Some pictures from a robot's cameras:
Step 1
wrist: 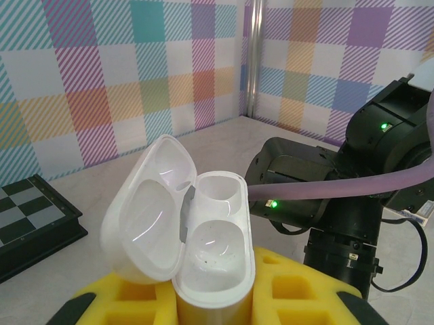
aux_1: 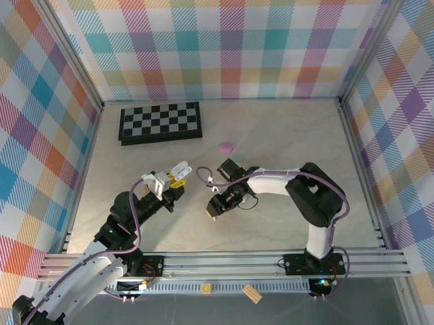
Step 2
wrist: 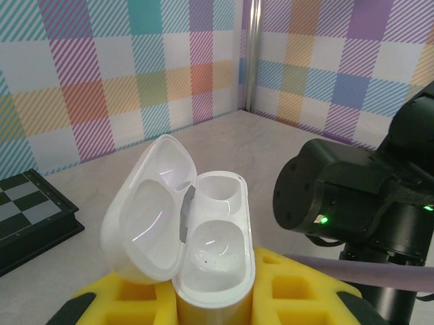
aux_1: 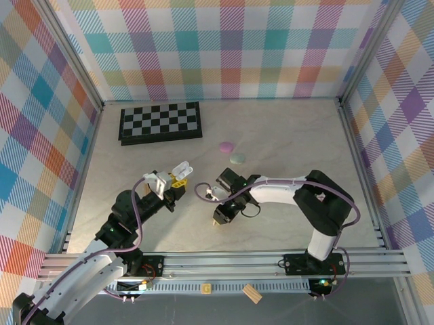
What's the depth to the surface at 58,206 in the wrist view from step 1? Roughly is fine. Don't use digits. Forty-two centimetres.
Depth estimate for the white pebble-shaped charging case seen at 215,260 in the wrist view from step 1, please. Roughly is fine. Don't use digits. Seven centimetres.
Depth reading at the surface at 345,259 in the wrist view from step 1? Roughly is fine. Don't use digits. Twenty-two centimetres.
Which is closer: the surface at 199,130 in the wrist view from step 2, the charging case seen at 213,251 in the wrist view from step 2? The charging case seen at 213,251 in the wrist view from step 2.
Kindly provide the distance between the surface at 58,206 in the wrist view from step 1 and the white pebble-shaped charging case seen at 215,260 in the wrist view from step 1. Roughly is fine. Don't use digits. Forty-three centimetres.
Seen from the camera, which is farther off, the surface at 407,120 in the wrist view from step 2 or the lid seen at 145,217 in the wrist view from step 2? The surface at 407,120 in the wrist view from step 2.
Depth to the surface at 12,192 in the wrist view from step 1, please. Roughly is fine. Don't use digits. Forty-five centimetres.
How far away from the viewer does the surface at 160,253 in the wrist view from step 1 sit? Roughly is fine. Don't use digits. Six centimetres.
